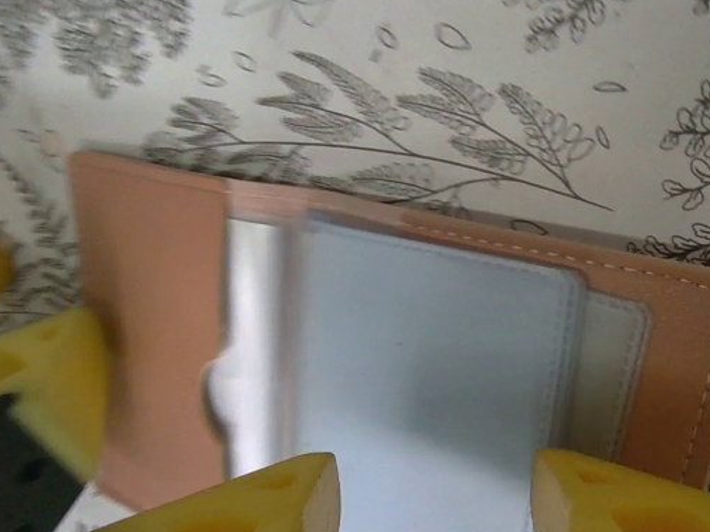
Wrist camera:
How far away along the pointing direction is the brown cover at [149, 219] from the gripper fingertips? It's 61 mm.
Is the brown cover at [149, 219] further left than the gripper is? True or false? true
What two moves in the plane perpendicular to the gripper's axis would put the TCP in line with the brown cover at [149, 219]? Move 71 mm left and 25 mm up.
